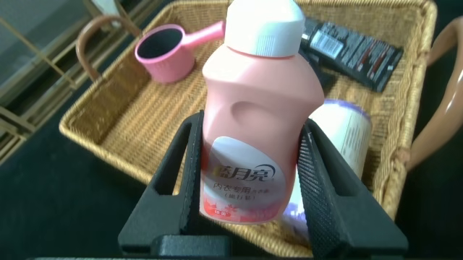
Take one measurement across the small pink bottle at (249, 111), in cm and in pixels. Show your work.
Physical span ≈ 4.3 cm
Endpoints: (204, 110), (312, 113)
Span in the image = √((312 − 204)² + (113 − 110)²) = 108 px
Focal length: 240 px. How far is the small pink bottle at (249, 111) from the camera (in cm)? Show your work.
Depth = focal length × physical span / span in the image = 240 × 4.3 / 108 = 9.6 cm
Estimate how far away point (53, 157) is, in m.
0.39
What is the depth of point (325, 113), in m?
0.21
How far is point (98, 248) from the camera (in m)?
0.28
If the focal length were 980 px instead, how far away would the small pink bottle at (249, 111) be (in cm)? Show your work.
Depth = focal length × physical span / span in the image = 980 × 4.3 / 108 = 39.0 cm
